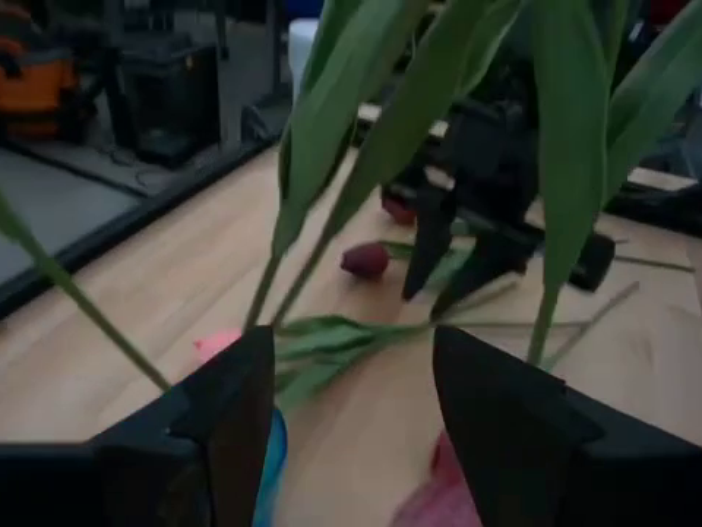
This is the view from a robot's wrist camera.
> Before grasping the broad leaf at (x=566, y=43), does the gripper need to go left? (yes/no)
No.
> How far must I push the gripper forward so the fingertips line up with the broad leaf at (x=566, y=43)?
2.8 centimeters.
